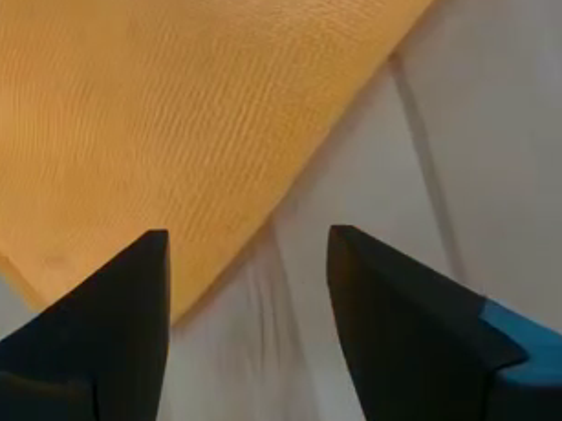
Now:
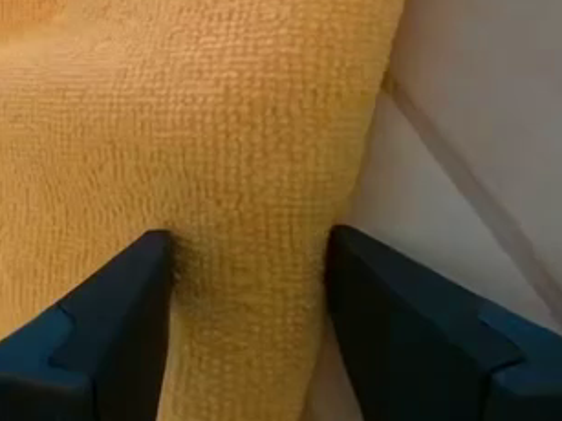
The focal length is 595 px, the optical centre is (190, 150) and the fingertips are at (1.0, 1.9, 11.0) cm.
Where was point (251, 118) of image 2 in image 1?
[319, 43]
